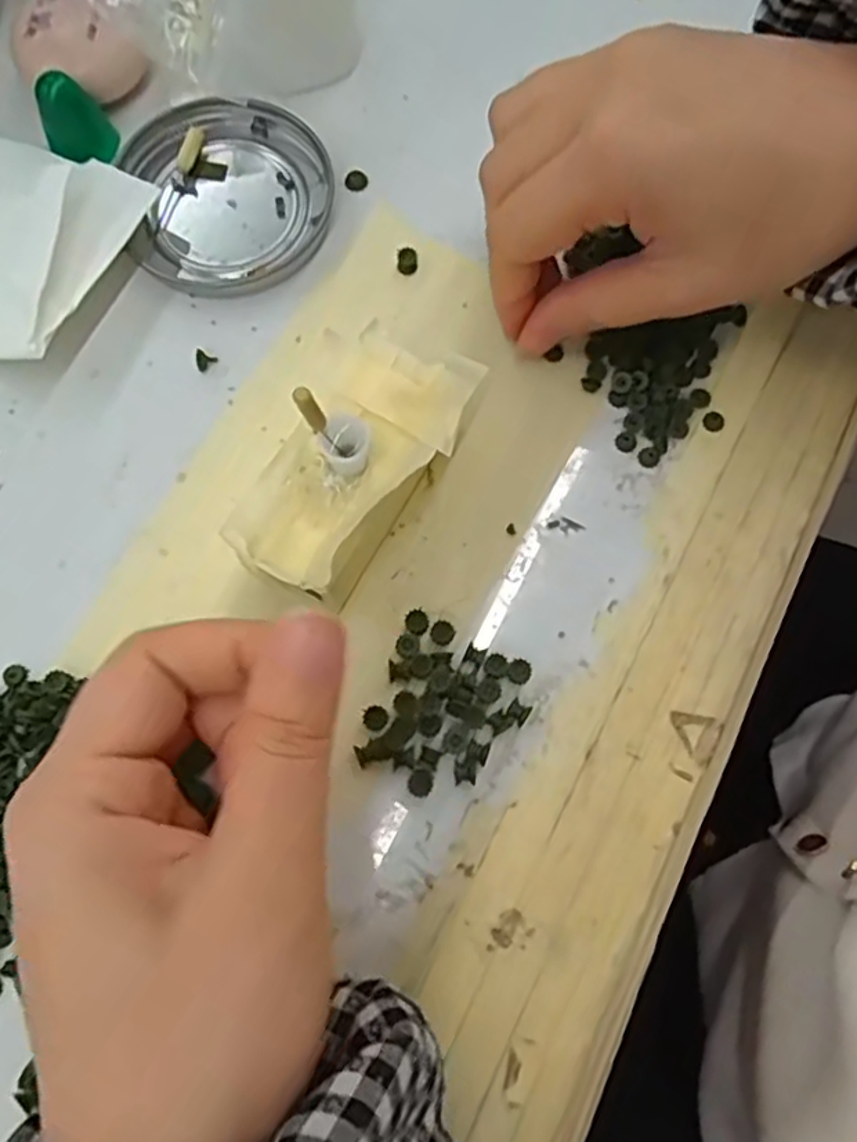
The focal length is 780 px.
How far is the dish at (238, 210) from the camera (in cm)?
28.4
